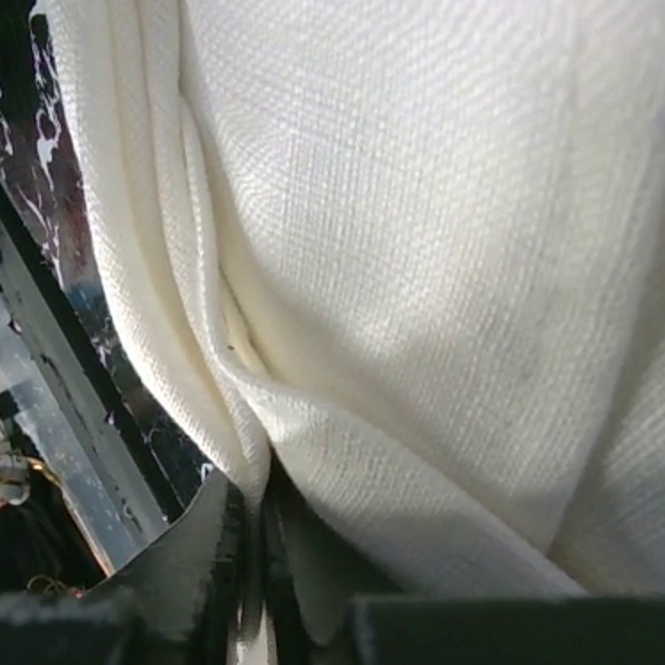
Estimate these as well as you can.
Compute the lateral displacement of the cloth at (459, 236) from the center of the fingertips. 0.8 inches right
